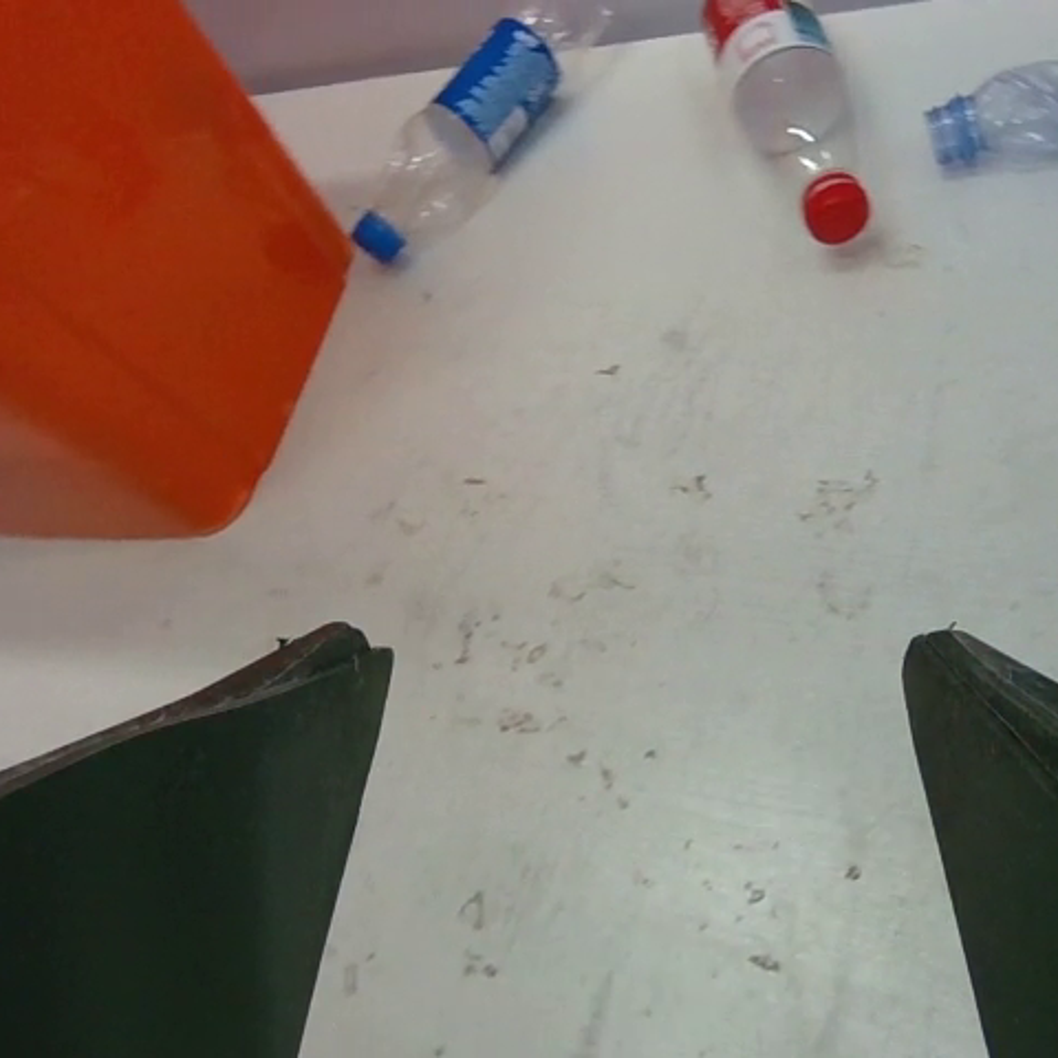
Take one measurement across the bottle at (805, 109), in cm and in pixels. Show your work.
Actual span ≈ 5.7 cm
Endpoints: (745, 134), (847, 93)
Span in the image = √((847 - 745)² + (134 - 93)²) = 110 px
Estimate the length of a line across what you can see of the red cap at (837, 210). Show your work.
Actual span ≈ 3.4 cm
Endpoints: (820, 176), (851, 239)
Span in the image = √((851 - 820)² + (239 - 176)²) = 70 px
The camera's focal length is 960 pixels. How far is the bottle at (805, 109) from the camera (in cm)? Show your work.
Distance = focal length · actual span / span in the image = 960 · 5.7 / 110 = 49.7 cm
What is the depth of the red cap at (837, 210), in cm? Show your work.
Distance = focal length · actual span / span in the image = 960 · 3.4 / 70 = 46.6 cm
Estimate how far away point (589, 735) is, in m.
0.408
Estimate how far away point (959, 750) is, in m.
0.126
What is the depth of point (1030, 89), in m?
0.464
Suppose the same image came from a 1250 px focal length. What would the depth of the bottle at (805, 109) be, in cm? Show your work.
Distance = focal length · actual span / span in the image = 1250 · 5.7 / 110 = 64.8 cm
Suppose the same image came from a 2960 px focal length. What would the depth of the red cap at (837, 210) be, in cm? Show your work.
Distance = focal length · actual span / span in the image = 2960 · 3.4 / 70 = 143.8 cm
